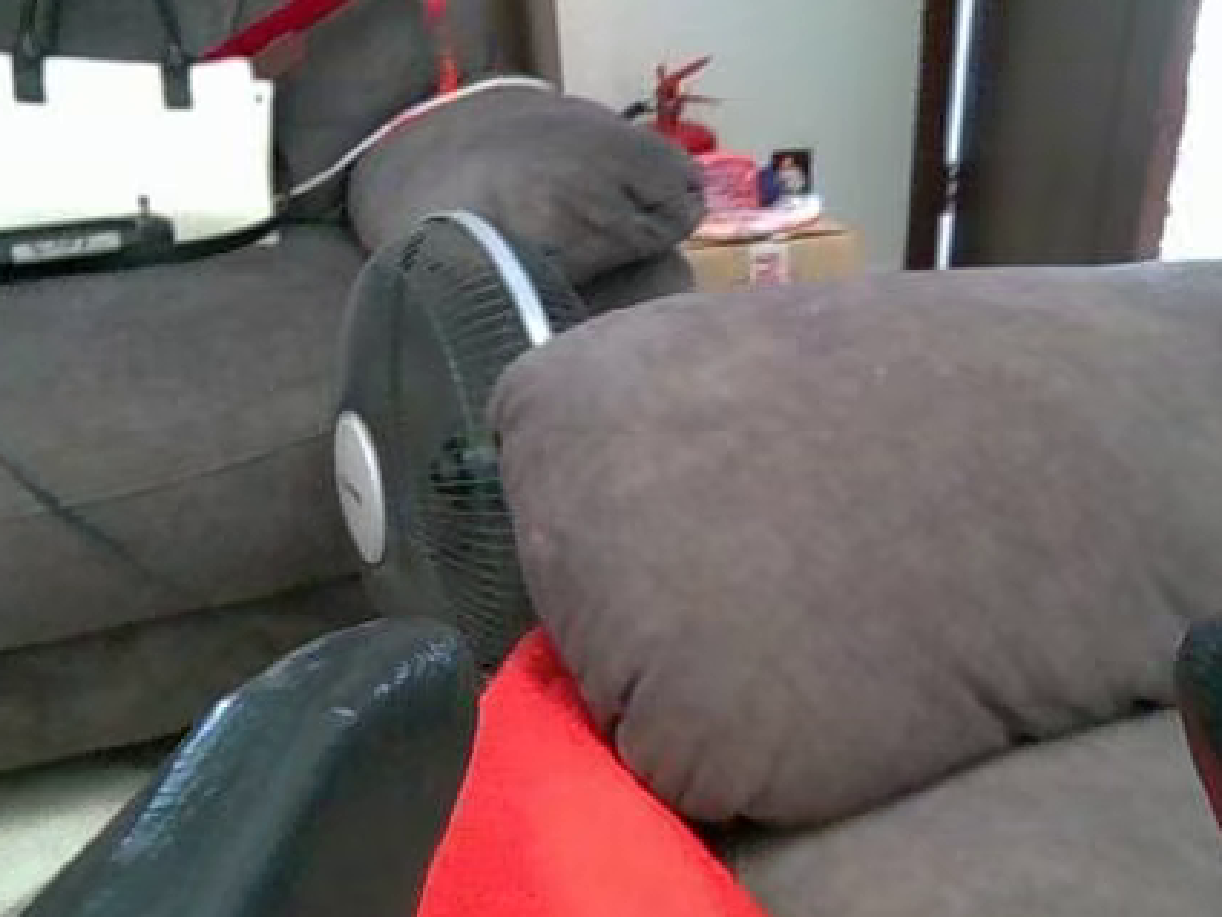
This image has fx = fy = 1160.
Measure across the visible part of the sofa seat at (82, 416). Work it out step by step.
Physical size ~ 30.1 cm
Edge pixels: (70, 277), (102, 626)
Size in the image = sqrt((102 - 70)**2 + (626 - 277)**2) = 350 px
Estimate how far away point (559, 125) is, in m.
0.989
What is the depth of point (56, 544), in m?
0.892
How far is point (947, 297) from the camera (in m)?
0.557
